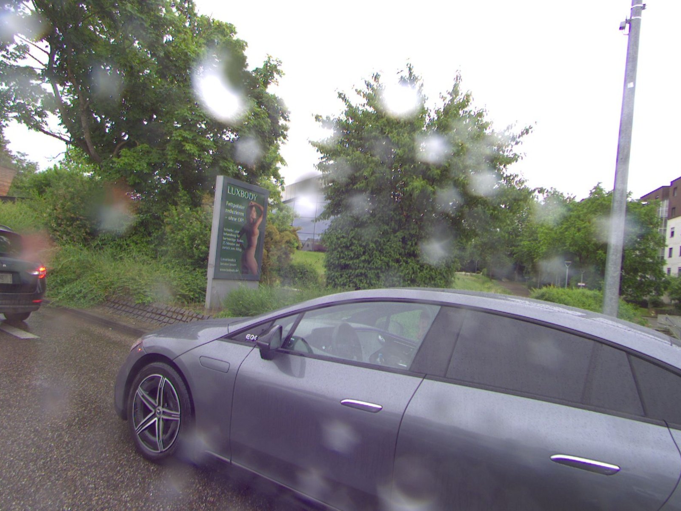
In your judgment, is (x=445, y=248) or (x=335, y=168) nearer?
(x=335, y=168)

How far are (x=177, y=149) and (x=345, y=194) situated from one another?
4560 millimetres

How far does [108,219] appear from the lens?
10.4 meters

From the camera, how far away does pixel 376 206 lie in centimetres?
792

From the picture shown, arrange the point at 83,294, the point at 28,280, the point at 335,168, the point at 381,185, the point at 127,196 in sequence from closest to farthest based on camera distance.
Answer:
the point at 28,280, the point at 335,168, the point at 381,185, the point at 83,294, the point at 127,196

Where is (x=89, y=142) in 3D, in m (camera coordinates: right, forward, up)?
(-6.95, 11.43, 3.01)

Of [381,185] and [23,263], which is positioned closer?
[23,263]

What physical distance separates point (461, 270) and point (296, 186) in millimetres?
53992

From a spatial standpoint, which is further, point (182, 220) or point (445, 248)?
point (182, 220)

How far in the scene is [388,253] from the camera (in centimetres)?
725

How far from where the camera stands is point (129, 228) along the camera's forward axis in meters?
10.5

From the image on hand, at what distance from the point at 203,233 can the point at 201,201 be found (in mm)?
1931

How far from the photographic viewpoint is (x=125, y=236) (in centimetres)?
1048

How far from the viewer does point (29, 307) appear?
19.3ft

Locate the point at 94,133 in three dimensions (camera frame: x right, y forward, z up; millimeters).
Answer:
(-7489, 12629, 3583)

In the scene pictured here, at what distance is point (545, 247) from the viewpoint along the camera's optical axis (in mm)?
49177

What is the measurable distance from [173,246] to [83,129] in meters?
4.58

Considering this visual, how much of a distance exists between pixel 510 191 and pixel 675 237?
66993mm

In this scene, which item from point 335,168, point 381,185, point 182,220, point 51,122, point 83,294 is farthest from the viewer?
point 51,122

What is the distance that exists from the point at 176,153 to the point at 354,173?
4836mm

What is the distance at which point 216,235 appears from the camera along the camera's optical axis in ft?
26.5

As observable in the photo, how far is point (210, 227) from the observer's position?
979 centimetres

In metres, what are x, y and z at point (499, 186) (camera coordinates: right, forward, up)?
(3.14, 8.48, 1.31)
